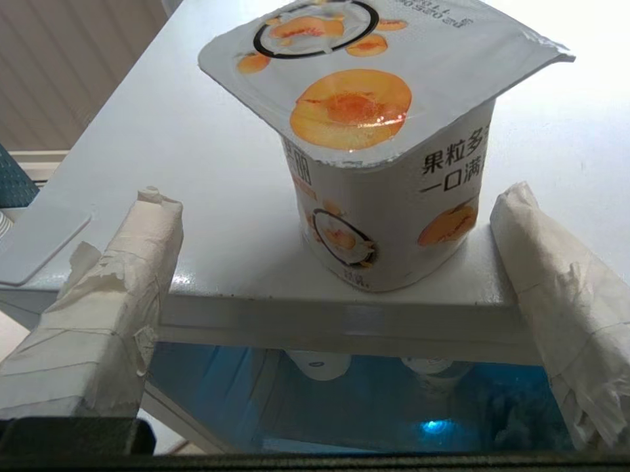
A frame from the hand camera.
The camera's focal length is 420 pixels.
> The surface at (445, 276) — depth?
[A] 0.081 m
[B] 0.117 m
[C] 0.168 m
[B]
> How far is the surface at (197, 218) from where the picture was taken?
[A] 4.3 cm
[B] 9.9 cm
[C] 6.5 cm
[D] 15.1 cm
[D]
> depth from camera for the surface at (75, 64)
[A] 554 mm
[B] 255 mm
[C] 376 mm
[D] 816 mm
[D]
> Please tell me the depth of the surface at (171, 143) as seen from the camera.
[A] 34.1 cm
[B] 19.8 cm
[B]
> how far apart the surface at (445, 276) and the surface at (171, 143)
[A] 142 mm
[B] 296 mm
[A]
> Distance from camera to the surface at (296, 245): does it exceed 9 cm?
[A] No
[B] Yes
[B]
